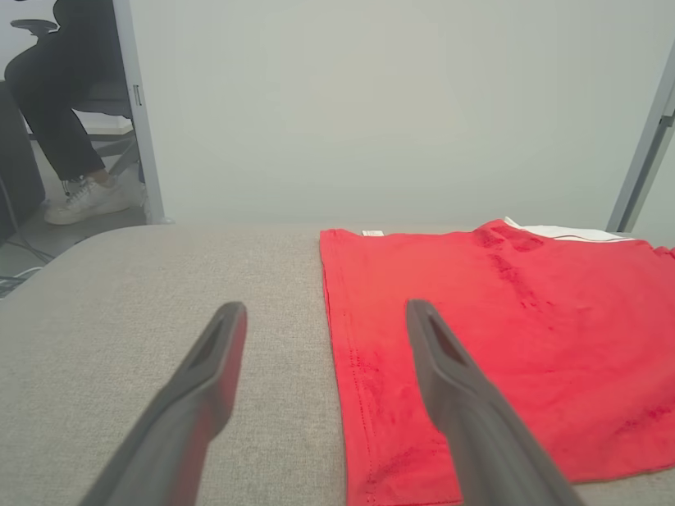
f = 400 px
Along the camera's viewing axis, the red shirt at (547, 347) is 29.7 centimeters out.
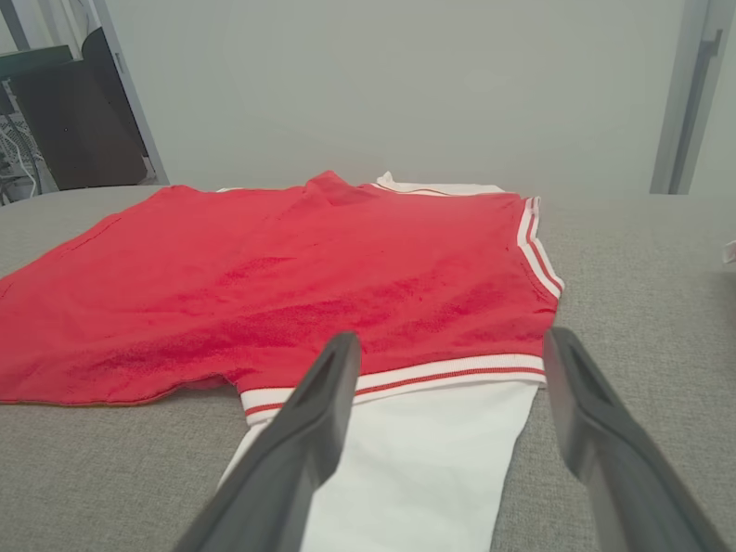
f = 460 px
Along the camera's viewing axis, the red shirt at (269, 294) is 33.7 centimeters out.
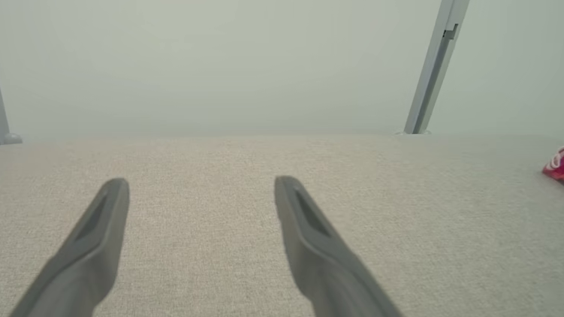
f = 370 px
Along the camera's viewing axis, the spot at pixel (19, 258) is 27.2 centimeters out.
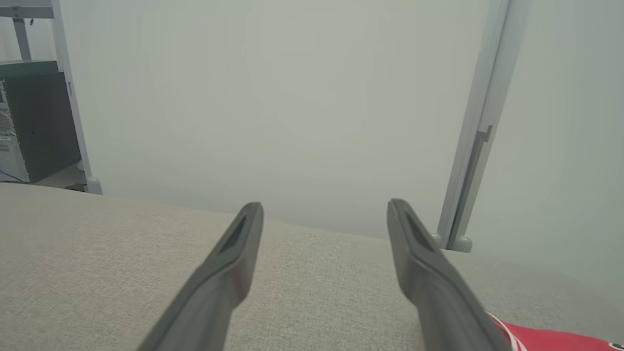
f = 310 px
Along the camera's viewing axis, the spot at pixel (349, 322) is 28.3 centimeters out.
